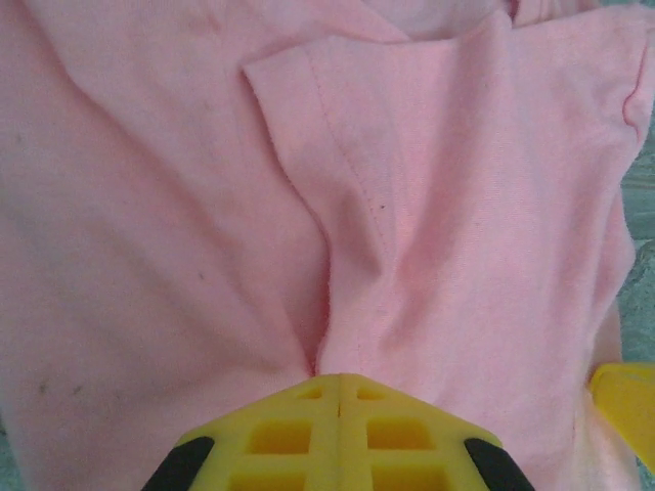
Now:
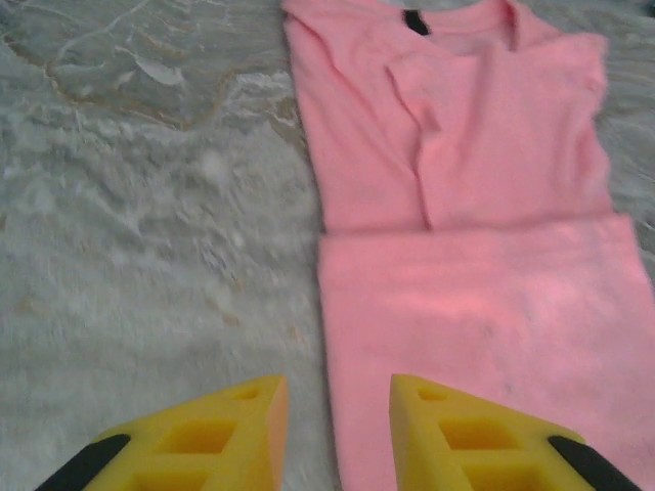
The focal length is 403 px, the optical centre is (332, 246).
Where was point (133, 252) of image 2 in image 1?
out of view
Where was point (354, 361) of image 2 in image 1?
out of view
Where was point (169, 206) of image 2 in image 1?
out of view
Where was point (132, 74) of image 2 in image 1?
out of view
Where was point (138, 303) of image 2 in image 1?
out of view
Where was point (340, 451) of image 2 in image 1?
out of view
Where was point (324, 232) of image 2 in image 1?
out of view
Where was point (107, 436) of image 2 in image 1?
on the gripper
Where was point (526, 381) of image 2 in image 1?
out of view
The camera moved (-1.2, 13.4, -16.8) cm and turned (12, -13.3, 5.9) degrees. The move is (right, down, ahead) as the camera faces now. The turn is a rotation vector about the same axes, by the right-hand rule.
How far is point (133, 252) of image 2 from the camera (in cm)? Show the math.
Same point in image 1: out of view, so can't triangulate
Depth by eye ≈ 21.3 cm
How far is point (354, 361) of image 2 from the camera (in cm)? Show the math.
Same point in image 1: out of view, so can't triangulate
Depth by eye ≈ 22.6 cm
